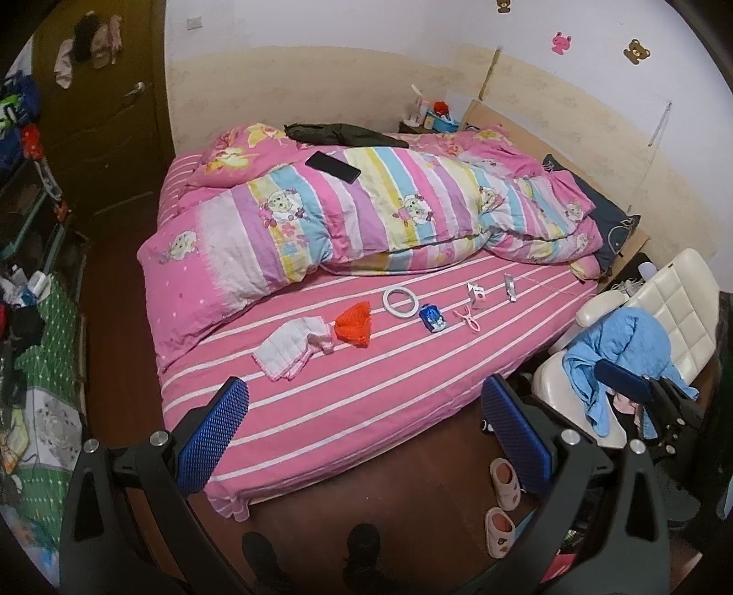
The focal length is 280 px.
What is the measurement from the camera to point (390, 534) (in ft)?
2.50

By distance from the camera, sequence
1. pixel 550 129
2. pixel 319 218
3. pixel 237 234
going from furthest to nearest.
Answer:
pixel 550 129, pixel 319 218, pixel 237 234

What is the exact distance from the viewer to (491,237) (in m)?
0.97

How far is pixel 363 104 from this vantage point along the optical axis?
1.70 meters

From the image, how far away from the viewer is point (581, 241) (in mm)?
994

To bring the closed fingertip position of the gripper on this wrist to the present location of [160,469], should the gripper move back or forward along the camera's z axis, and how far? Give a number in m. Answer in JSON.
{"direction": "back", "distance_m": 0.073}

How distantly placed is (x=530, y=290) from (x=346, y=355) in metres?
0.73

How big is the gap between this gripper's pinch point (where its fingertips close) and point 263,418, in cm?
51.8

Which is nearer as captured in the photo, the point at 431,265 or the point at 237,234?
the point at 237,234

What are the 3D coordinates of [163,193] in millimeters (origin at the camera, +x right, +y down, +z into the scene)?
(-934, -480, 994)

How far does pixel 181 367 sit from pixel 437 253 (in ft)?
2.61

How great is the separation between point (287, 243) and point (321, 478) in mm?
637

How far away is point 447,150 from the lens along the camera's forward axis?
134.3cm

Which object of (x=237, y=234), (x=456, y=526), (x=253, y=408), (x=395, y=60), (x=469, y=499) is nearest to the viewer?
(x=253, y=408)

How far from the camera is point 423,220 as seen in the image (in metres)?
0.81

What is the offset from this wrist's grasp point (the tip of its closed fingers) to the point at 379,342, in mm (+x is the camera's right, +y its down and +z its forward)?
(37, 79, 575)

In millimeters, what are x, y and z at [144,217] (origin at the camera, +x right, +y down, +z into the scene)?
(-1536, -559, 1459)

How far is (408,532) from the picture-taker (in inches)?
30.33

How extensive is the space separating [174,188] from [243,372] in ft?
3.07

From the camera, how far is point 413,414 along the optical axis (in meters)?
0.63

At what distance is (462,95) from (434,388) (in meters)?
2.20

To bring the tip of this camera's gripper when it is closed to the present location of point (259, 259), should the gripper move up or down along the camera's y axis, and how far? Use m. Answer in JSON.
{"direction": "up", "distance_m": 0.126}

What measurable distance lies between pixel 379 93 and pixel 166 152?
1.53 m

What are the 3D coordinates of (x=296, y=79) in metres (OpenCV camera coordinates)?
(-0.429, -1.365, 1.338)

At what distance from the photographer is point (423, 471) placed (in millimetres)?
937

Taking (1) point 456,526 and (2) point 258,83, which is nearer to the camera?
(1) point 456,526

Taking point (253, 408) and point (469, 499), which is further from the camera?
point (469, 499)
